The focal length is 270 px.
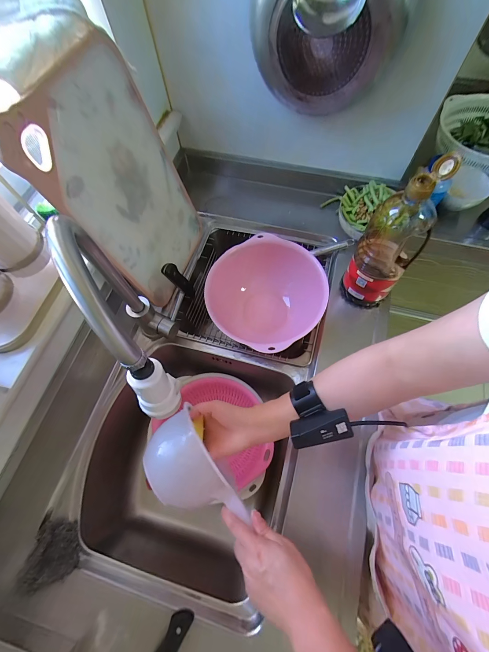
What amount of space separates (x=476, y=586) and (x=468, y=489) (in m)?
0.063

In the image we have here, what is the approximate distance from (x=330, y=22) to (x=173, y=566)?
92.2 cm

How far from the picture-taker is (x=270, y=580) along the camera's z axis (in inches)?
11.25

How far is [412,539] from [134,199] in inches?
23.89

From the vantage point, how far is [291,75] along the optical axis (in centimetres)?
49.4

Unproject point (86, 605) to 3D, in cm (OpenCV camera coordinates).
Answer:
(-24.7, 43.6, 40.7)

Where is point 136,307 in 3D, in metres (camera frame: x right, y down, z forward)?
(-0.198, -0.032, 0.506)

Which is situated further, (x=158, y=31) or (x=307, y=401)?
(x=158, y=31)

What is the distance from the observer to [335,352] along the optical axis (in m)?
0.688

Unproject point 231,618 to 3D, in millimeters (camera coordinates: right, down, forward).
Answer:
(-20, 444, 392)

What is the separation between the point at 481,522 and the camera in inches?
7.26

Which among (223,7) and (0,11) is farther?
(223,7)

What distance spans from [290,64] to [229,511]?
0.708 metres

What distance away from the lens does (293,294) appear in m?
0.600

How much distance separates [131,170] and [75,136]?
96 mm

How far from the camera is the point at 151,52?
0.590 meters

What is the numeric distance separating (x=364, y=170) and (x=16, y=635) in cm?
109.4

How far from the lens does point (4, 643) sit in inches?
13.93

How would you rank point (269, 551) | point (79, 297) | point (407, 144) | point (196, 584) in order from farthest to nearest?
point (407, 144)
point (196, 584)
point (269, 551)
point (79, 297)

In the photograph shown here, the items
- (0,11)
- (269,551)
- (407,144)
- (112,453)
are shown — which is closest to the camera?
(269,551)

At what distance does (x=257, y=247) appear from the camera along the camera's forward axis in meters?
0.605

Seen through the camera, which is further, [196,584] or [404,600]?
[196,584]

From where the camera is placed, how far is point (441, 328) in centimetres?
27.3
